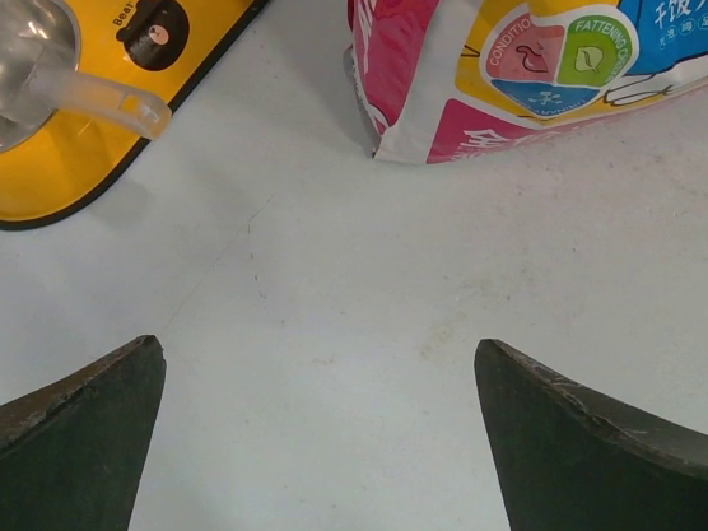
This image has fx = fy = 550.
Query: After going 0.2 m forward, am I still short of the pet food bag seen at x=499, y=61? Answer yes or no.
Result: No.
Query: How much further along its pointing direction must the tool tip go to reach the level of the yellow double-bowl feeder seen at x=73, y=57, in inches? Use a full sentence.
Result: Projected onto the approach axis, the distance from the fingertips to the yellow double-bowl feeder seen at x=73, y=57 comes to 11.6 in.
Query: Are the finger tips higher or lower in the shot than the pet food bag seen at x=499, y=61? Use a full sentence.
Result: The finger tips are lower in the shot.
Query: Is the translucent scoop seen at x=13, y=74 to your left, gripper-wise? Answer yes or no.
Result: Yes.
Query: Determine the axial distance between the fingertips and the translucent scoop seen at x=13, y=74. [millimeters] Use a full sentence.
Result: The translucent scoop seen at x=13, y=74 lies ahead of the gripper tips, along the gripper axis, by 326 mm.
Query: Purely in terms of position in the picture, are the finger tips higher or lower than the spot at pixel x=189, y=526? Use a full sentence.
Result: The finger tips are higher in the picture.
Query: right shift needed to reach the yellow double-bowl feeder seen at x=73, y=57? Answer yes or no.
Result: No.
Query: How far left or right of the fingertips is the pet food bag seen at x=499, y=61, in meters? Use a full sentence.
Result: To be in line with the pet food bag seen at x=499, y=61, the fingertips should slide 0.075 m to the right.
